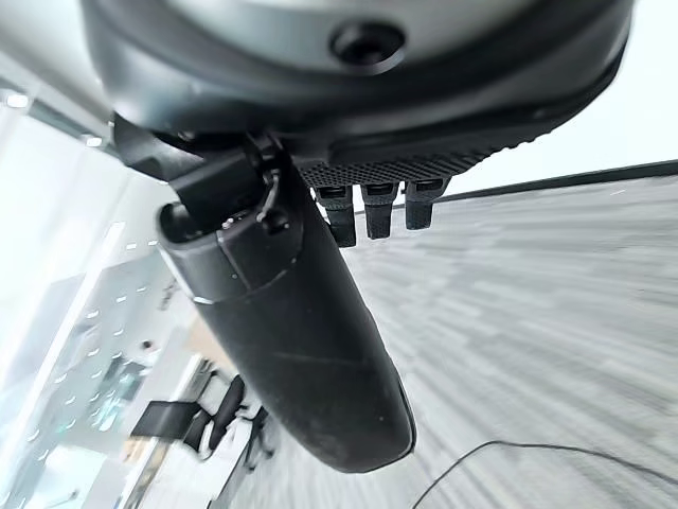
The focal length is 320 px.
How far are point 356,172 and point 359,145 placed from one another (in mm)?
16

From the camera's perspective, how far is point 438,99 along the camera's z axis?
0.052m

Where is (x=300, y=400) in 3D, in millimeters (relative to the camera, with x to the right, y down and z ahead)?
(-11, 39, 91)

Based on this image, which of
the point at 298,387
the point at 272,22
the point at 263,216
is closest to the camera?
the point at 272,22

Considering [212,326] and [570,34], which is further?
[212,326]

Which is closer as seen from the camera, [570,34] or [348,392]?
[570,34]

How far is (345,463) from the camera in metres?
0.109

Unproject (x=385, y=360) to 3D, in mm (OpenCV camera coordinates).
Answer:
(15, 30, 100)

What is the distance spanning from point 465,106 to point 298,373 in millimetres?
72

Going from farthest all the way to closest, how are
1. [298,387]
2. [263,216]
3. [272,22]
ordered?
[298,387]
[263,216]
[272,22]

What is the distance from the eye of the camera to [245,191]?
0.063 meters

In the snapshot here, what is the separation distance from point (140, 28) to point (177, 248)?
1.46 inches

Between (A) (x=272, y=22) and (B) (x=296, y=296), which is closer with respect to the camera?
(A) (x=272, y=22)

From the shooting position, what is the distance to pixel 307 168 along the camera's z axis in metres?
0.072

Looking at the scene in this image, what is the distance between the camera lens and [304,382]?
0.088 metres

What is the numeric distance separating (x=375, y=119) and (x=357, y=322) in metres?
0.052

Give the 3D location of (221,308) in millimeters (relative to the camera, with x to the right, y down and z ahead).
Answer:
(-27, 10, 74)

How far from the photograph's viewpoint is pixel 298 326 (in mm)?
79

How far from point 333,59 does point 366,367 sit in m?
0.075

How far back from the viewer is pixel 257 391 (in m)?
0.091

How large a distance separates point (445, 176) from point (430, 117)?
31 millimetres

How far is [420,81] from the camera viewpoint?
50mm

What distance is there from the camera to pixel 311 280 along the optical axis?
0.075 meters
